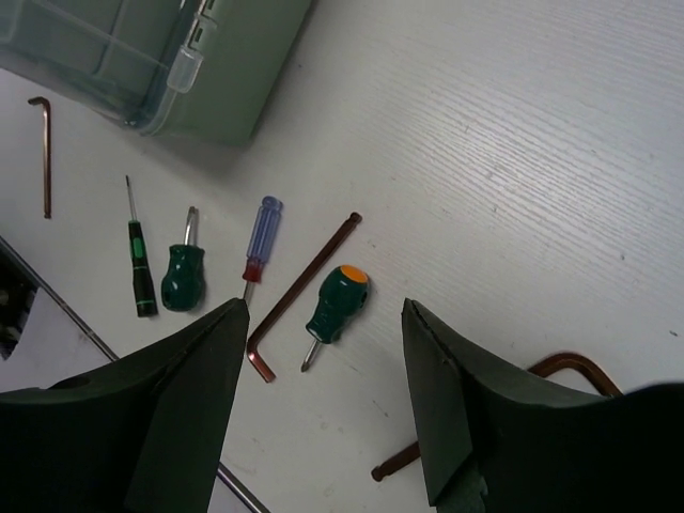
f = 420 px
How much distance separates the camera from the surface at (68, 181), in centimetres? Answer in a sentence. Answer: From the lens, the surface at (68, 181) is about 47.3 centimetres away.
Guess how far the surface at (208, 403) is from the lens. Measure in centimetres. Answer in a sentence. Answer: The surface at (208, 403) appears at a camera distance of 10.9 centimetres.
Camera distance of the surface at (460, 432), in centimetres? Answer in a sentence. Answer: Measured from the camera, the surface at (460, 432) is 8.2 centimetres away.
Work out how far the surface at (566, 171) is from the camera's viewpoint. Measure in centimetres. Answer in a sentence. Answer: The depth of the surface at (566, 171) is 26.8 centimetres.
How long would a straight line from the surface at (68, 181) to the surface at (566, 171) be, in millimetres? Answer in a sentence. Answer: The surface at (68, 181) and the surface at (566, 171) are 502 millimetres apart.
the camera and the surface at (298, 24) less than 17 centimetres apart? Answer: No.
